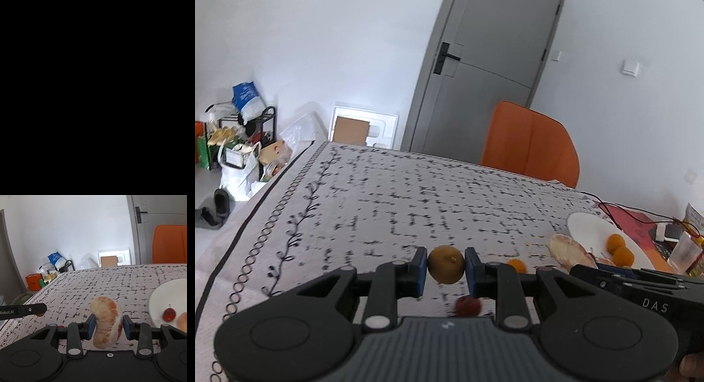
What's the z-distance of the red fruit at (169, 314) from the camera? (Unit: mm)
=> approximately 175 mm
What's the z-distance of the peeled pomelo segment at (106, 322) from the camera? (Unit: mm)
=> approximately 120 mm
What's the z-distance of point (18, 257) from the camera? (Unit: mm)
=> approximately 2386 mm
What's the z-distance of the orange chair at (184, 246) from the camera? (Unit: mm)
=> approximately 551 mm
